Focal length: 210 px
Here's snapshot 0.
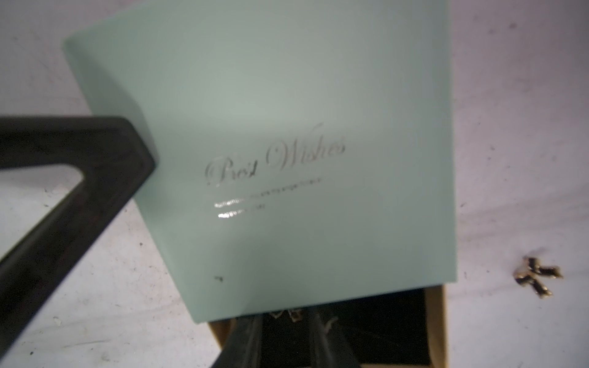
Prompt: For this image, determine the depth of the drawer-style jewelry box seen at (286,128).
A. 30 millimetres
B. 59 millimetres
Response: B

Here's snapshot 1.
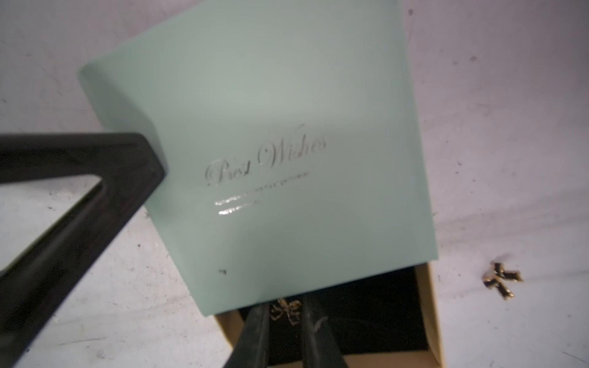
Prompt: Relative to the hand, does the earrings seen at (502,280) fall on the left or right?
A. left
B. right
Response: B

